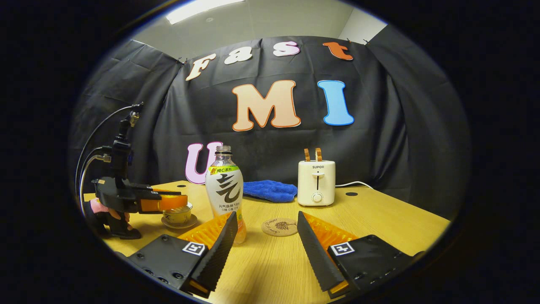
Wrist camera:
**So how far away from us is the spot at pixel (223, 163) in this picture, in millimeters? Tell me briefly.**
Estimated at 205 millimeters.

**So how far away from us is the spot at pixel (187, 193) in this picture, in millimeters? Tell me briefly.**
Estimated at 543 millimeters.

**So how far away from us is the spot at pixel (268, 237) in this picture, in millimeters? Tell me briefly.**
Estimated at 244 millimeters.

